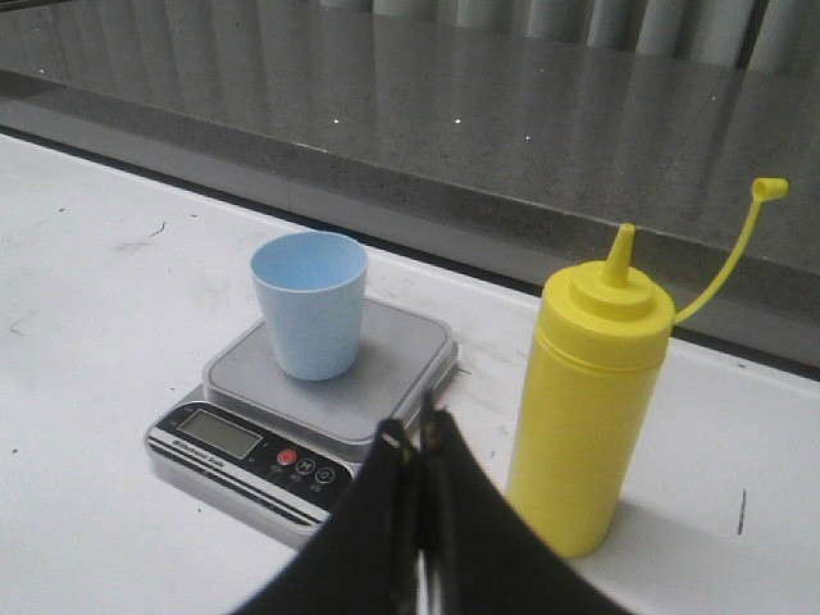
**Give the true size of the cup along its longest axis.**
10.0 cm

